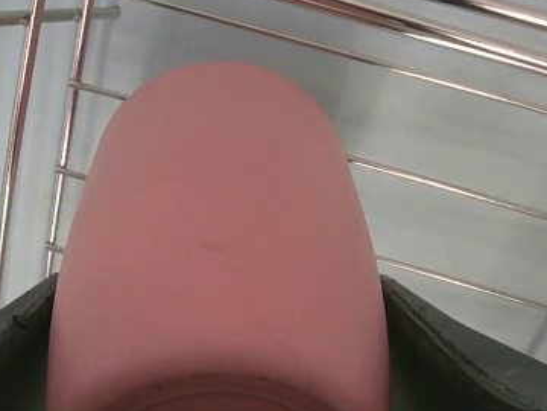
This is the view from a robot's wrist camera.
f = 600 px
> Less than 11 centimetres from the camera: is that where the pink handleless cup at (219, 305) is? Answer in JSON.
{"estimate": true}
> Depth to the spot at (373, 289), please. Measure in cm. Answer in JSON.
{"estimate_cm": 11.2}
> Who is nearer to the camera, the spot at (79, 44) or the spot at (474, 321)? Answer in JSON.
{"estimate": "spot at (79, 44)"}
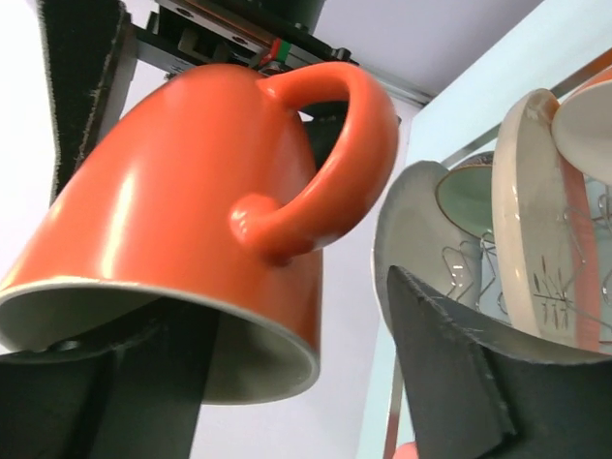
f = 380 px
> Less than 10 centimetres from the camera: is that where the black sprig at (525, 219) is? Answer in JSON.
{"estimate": false}
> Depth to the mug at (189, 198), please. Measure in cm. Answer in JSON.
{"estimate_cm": 8.6}
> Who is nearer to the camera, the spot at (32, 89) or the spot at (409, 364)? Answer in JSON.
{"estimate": "spot at (409, 364)"}
